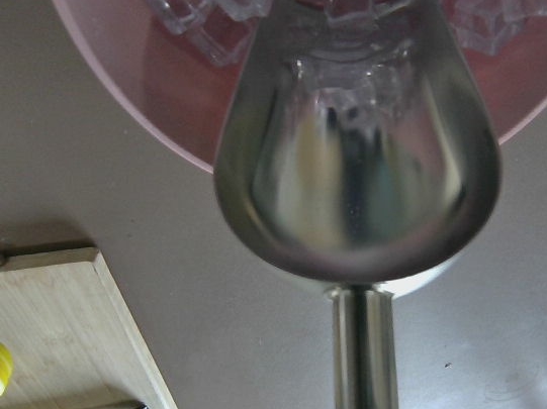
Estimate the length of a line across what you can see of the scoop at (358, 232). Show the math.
True size ≈ 6.7 cm
Edge pixels: (215, 184), (448, 262)
Apparent size = sqrt((448 - 215)^2 + (262 - 184)^2) = 246 px
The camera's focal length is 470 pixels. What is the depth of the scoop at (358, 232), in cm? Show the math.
Depth = focal length * true size / apparent size = 470 * 6.7 / 246 = 12.8 cm
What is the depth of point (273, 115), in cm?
13.5
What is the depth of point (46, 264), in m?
0.311
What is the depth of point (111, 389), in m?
0.399
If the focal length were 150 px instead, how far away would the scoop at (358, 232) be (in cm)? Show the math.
Depth = focal length * true size / apparent size = 150 * 6.7 / 246 = 4.1 cm
